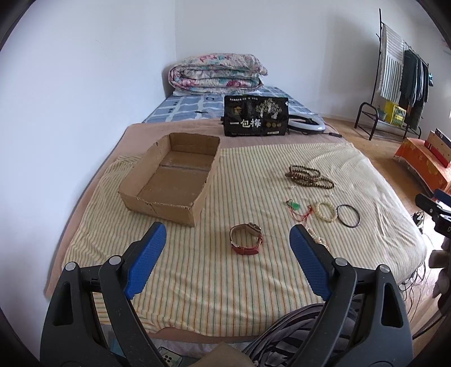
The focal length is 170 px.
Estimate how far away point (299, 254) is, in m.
0.09
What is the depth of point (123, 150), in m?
0.54
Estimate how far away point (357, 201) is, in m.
0.36
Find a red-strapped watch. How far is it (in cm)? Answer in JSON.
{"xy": [252, 228], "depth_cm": 29.8}
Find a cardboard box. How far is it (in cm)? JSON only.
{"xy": [168, 185], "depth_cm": 39.8}
